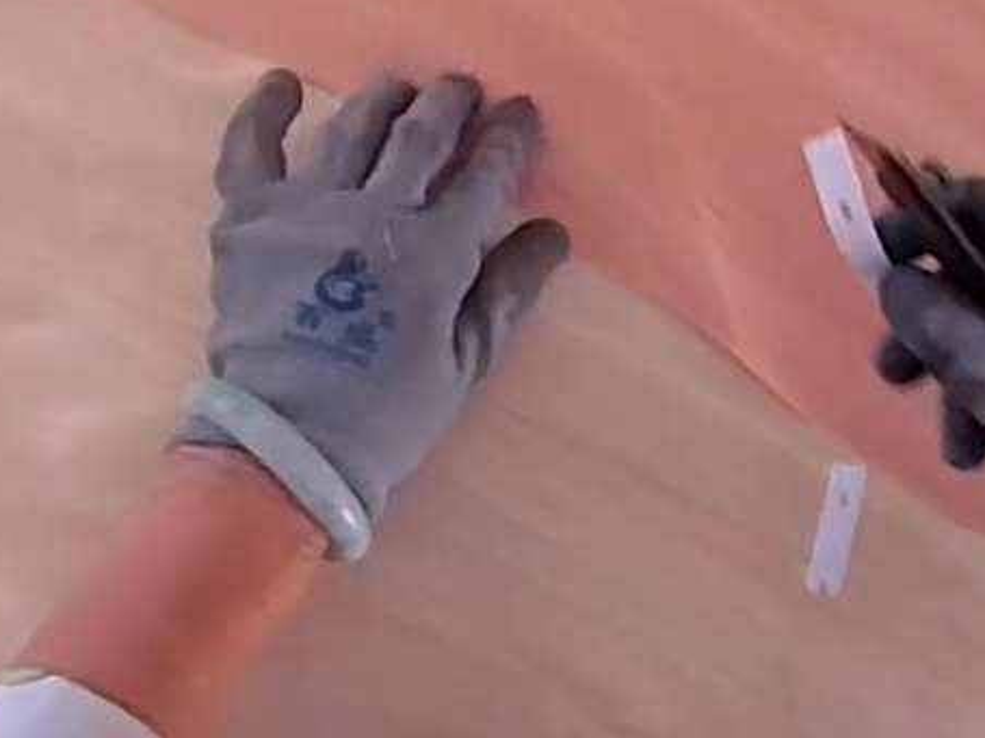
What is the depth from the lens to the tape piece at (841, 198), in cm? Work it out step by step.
Edges: (822, 133), (873, 286)
Physical size parallel to the image plane ≈ 4.9 cm
Size in pixels = √((873 - 822)² + (286 - 133)²) = 161 px
Focal length ≈ 1210 px
Depth = focal length × physical size / size in pixels = 1210 × 4.9 / 161 = 36.8 cm
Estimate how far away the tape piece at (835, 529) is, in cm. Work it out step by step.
Edges: (853, 464), (820, 597)
Physical size parallel to the image plane ≈ 5.1 cm
Size in pixels = √((853 - 820)² + (597 - 464)²) = 137 px
Depth = focal length × physical size / size in pixels = 1210 × 5.1 / 137 = 45.0 cm
